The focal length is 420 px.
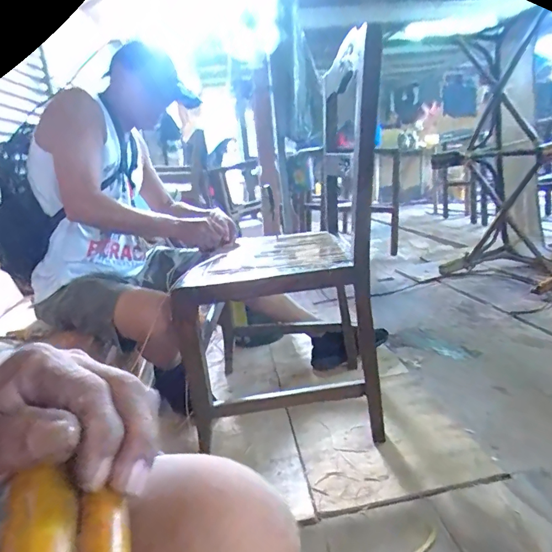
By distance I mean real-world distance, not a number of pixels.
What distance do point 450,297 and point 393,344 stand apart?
58.1 cm

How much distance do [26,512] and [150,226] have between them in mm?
960

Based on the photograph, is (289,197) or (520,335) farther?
(289,197)

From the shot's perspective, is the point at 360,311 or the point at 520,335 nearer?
the point at 360,311

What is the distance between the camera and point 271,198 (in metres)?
2.94

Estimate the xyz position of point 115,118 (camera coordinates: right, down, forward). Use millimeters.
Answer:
(-474, -466, 1255)

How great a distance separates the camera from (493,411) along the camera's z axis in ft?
3.65

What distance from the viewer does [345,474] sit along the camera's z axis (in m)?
0.92

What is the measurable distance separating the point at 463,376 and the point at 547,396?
214mm

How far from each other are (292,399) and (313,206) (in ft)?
6.87

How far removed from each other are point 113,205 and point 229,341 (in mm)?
618

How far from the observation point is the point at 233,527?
238mm

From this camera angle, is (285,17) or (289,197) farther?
(289,197)

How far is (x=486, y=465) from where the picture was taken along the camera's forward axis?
0.88m

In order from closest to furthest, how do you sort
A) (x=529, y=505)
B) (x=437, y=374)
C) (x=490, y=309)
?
1. (x=529, y=505)
2. (x=437, y=374)
3. (x=490, y=309)

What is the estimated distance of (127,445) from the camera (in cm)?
18.9

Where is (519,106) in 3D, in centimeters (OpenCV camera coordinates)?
(104.3, -72.4, 181.7)

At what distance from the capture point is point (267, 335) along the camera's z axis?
5.054 ft

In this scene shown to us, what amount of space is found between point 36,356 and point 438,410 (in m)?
1.12

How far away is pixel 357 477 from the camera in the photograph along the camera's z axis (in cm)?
90.5

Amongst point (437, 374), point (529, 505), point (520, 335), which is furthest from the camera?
point (520, 335)

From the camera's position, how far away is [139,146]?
1385 millimetres

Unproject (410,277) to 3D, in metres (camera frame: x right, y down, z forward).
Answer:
(0.726, 0.010, 2.285)
